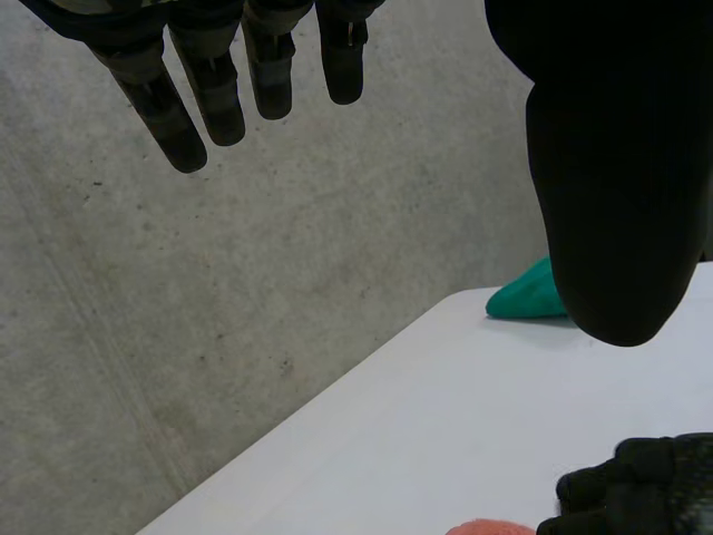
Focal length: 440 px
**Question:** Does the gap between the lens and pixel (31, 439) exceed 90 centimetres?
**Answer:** No.

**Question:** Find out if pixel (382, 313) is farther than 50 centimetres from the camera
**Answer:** Yes.

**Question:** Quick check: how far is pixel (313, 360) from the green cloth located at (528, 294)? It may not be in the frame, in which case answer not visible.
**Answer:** 35.6 centimetres.

